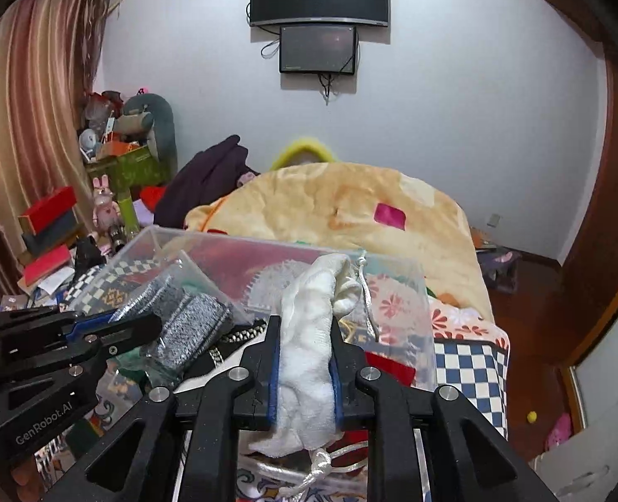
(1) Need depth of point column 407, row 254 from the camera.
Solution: The distance from the camera to point column 407, row 254 comes out to 0.522 m.
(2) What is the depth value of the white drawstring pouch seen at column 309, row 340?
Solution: The range from the camera to the white drawstring pouch seen at column 309, row 340 is 0.086 m.
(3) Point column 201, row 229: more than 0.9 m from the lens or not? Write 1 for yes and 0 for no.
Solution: 0
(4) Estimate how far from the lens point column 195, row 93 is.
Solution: Seen from the camera, point column 195, row 93 lies at a depth of 1.301 m.
